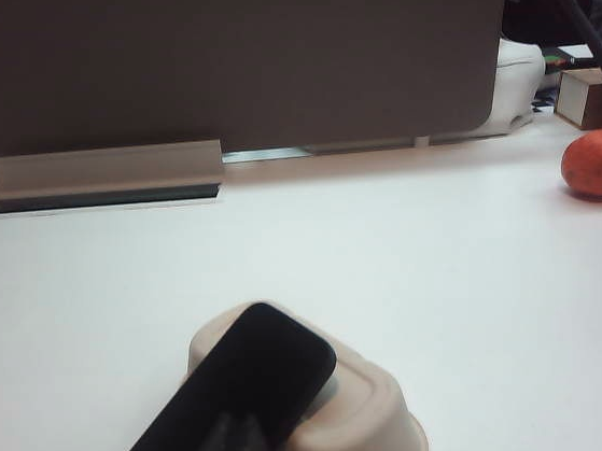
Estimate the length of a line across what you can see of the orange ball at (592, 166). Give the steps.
True span ≈ 7.5 cm
Edge pixels: (592, 131), (592, 195)
Span in pixels = 195 - 131 = 64 px
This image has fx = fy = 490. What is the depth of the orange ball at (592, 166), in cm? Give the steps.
Depth = focal length × true span / span in pixels = 490 × 7.5 / 64 = 57.4 cm
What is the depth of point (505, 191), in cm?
64.2
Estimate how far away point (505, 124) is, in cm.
82.7
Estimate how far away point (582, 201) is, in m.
0.596
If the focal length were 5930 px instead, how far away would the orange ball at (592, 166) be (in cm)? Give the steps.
Depth = focal length × true span / span in pixels = 5930 × 7.5 / 64 = 694.9 cm
